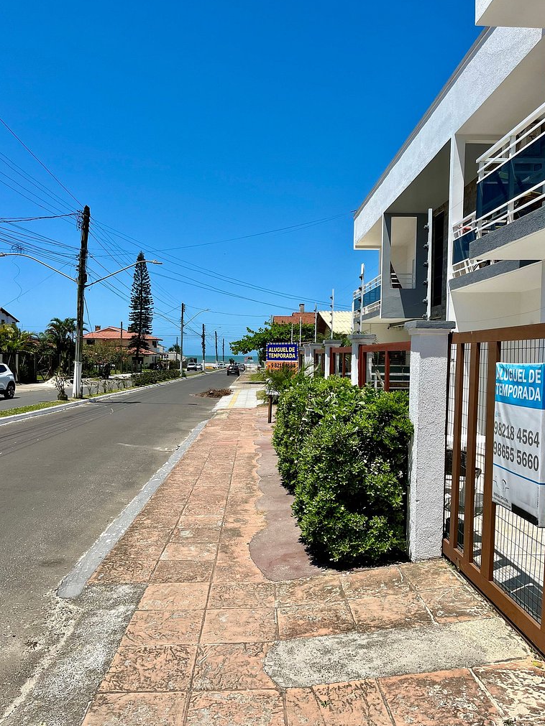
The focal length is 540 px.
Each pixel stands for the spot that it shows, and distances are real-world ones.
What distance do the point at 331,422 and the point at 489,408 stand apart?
1.48 m

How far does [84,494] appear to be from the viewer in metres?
8.00

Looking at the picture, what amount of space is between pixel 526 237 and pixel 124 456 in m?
8.41

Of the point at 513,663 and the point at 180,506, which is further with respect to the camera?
the point at 180,506

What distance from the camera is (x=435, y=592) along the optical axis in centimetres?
412

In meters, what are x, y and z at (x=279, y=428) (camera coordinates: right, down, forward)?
(0.11, 1.03, 8.42)

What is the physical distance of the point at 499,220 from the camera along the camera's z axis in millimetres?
8419

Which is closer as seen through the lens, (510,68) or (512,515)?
(512,515)

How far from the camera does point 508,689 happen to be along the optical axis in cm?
293

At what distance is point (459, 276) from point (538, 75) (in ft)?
12.2

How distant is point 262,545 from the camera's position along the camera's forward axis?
5634mm

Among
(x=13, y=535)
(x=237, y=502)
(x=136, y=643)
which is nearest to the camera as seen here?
(x=136, y=643)

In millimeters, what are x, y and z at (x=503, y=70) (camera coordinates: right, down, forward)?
(4004, -5078, 9378)

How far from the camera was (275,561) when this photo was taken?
5.17m

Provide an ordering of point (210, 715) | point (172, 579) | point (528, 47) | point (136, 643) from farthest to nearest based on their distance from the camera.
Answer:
1. point (528, 47)
2. point (172, 579)
3. point (136, 643)
4. point (210, 715)

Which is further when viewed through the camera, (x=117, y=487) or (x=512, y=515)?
(x=117, y=487)

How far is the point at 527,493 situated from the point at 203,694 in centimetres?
224

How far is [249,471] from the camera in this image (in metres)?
9.32

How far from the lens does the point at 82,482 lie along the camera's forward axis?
342 inches

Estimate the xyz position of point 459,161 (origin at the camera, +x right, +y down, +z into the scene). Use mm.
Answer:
(3958, -4267, 11463)

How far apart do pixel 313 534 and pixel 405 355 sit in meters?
4.70

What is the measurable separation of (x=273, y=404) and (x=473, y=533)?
52.5 ft

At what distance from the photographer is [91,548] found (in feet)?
18.7
